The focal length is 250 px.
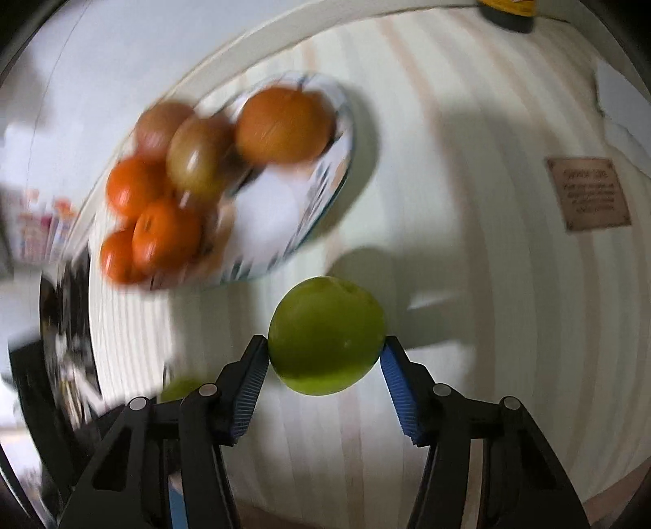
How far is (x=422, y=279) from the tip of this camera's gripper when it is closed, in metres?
0.066

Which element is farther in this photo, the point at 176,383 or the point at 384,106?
the point at 176,383

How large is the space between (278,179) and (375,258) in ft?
0.300

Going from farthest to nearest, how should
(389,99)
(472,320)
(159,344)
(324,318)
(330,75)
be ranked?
(159,344), (330,75), (389,99), (472,320), (324,318)

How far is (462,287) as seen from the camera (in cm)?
12.7

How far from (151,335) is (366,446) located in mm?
274

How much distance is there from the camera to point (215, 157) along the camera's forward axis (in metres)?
0.130

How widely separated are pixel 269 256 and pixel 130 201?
14.9 cm

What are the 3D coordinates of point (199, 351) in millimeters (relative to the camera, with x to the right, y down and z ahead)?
(-117, 71, 214)

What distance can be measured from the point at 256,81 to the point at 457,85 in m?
0.203

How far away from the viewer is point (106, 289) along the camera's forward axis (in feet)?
1.147

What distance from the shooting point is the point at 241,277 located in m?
0.163

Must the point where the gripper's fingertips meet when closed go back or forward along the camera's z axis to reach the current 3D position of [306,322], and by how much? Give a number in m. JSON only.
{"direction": "back", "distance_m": 0.031}

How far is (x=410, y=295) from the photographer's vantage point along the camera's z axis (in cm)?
14.0

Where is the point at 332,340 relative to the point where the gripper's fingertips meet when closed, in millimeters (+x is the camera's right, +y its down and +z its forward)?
(3, -12, -32)

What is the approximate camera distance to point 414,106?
140 millimetres

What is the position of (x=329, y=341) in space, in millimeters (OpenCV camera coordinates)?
(3, 25, 97)

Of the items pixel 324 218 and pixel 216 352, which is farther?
pixel 216 352

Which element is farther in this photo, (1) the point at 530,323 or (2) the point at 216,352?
(2) the point at 216,352

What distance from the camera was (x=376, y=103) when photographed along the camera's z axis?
15.1 centimetres

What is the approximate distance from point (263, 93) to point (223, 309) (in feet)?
0.545

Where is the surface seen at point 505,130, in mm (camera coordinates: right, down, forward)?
(121, -97, 113)

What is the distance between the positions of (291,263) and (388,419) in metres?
0.124

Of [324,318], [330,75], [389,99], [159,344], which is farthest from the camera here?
[159,344]

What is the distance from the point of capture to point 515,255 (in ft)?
0.373

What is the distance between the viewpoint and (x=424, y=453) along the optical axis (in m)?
0.127

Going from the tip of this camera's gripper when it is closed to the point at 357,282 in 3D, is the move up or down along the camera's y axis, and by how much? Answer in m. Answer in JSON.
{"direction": "up", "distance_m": 0.033}
